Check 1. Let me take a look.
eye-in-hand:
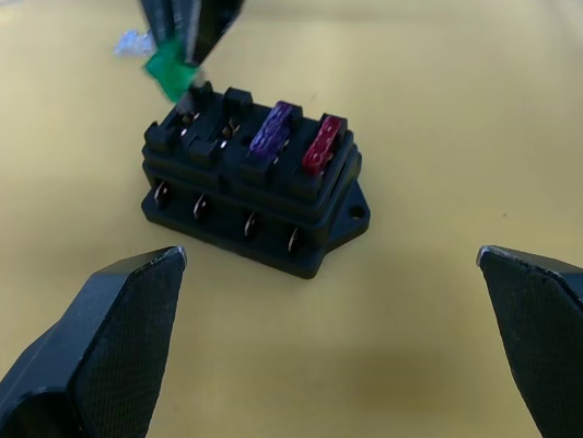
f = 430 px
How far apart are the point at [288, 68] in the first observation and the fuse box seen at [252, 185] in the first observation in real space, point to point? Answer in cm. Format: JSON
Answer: {"value_cm": 8.7}
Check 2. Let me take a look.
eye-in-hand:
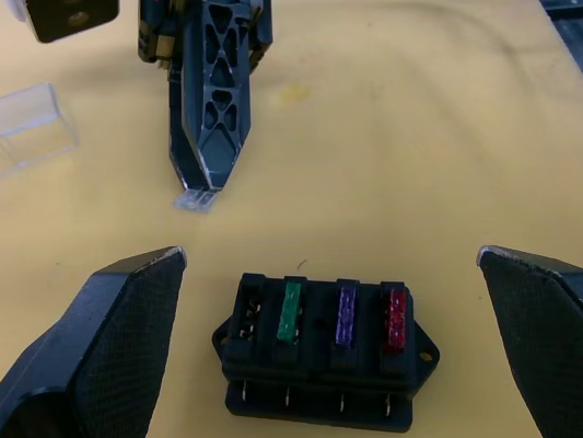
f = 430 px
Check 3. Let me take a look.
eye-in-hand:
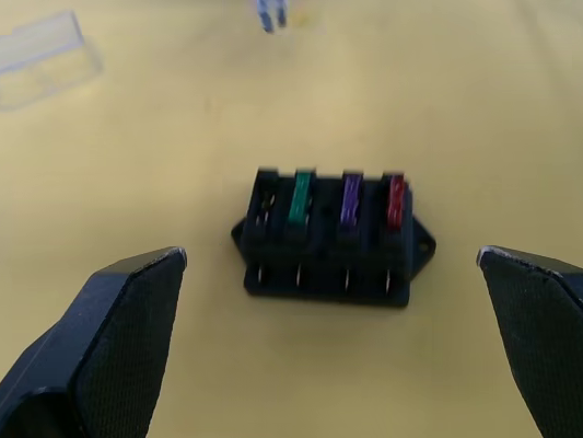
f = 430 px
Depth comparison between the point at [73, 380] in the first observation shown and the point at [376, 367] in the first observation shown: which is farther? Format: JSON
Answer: {"value": "point at [376, 367] in the first observation shown"}
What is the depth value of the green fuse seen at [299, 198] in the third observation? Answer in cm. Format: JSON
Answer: {"value_cm": 15.8}
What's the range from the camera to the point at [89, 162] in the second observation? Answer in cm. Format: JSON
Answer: {"value_cm": 23.3}
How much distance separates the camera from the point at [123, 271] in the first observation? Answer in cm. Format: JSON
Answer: {"value_cm": 7.7}
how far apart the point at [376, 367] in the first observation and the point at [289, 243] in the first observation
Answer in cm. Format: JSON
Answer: {"value_cm": 4.5}
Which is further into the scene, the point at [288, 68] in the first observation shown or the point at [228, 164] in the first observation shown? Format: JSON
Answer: {"value": "point at [288, 68] in the first observation shown"}
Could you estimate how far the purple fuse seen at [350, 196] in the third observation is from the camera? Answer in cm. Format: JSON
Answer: {"value_cm": 15.6}
